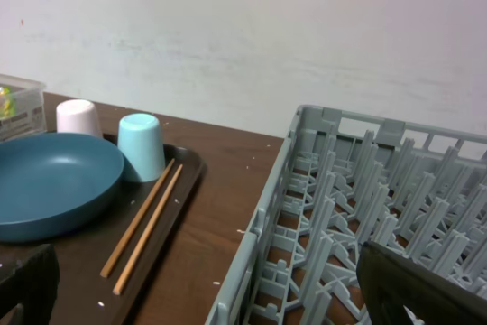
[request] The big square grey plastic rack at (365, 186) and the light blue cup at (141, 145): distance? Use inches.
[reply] 11.8 inches
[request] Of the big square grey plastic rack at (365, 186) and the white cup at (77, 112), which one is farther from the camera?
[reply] the white cup
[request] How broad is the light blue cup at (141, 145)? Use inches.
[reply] 2.4 inches
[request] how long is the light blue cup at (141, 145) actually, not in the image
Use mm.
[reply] 100 millimetres
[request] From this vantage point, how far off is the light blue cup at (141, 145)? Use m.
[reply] 0.408 metres
